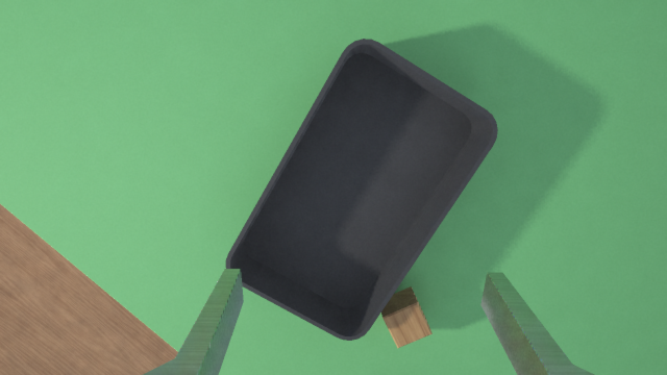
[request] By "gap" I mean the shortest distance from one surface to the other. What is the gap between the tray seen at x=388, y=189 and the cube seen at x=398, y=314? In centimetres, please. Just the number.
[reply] 1.0
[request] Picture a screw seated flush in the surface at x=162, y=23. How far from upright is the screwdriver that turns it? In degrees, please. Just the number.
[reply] 0
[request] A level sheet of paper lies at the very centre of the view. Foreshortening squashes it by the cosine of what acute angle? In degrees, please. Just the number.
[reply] 11
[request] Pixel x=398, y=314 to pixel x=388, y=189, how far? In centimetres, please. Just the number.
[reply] 10.1
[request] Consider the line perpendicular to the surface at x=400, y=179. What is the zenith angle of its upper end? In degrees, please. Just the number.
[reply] 0
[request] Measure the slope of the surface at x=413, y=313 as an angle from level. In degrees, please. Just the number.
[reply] 1
